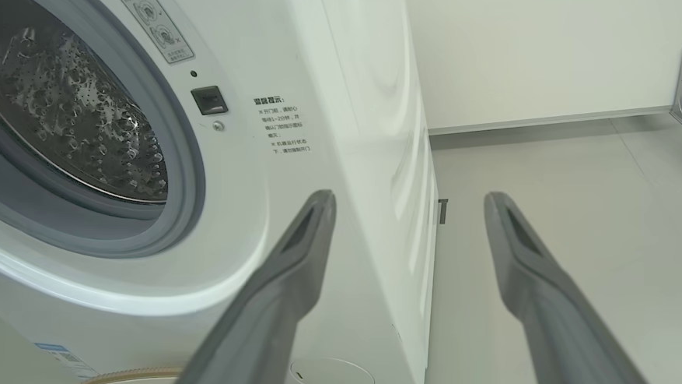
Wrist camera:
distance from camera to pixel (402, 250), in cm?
42.9 cm.

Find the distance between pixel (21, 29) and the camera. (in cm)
51.1 cm.

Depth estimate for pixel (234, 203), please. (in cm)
34.6 cm.

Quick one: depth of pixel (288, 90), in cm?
24.6 cm.

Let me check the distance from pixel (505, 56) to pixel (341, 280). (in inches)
24.7 in.

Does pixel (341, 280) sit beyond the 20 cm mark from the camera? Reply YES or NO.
YES.

